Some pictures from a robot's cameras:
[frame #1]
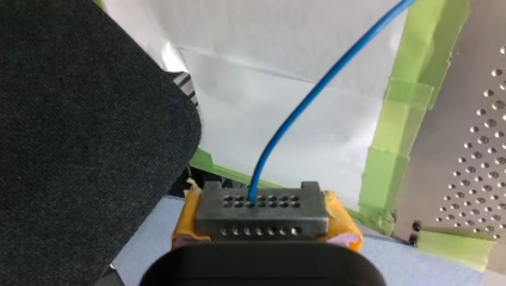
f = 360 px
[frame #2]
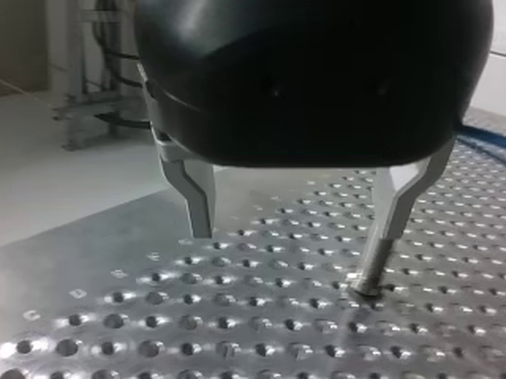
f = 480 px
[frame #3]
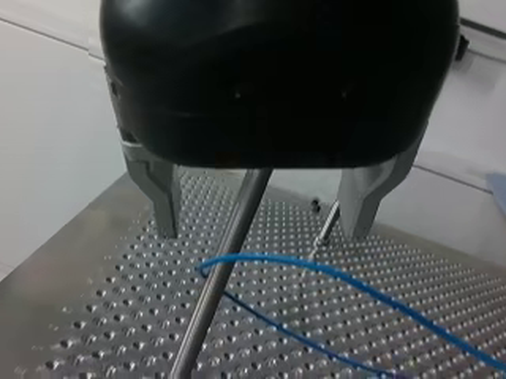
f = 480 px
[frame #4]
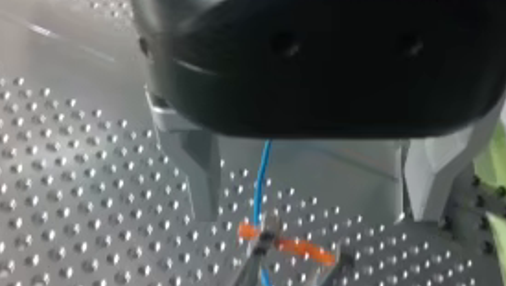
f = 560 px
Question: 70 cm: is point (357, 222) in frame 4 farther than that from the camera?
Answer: No

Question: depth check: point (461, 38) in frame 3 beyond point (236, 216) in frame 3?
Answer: Yes

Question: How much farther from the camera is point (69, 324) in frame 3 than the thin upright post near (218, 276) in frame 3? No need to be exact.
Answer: 5 cm, approximately.

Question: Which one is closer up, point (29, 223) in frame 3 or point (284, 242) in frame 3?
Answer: Point (284, 242) in frame 3, it seems.

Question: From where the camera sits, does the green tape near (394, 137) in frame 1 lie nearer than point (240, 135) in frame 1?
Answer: Yes

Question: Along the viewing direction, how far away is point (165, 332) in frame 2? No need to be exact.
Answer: Its depth is about 18 cm.

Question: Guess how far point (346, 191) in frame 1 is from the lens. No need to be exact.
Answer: It's about 47 cm away.

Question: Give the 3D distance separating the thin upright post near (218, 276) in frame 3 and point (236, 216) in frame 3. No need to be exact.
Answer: I'd say 3 cm.

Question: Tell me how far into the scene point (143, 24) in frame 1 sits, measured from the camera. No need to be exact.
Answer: I'd estimate 48 cm.

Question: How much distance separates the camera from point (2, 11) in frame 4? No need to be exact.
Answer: 48 cm.

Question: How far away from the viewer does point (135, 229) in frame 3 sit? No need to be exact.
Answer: Maybe 45 cm.

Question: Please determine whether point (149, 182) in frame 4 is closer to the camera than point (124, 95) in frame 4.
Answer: Yes

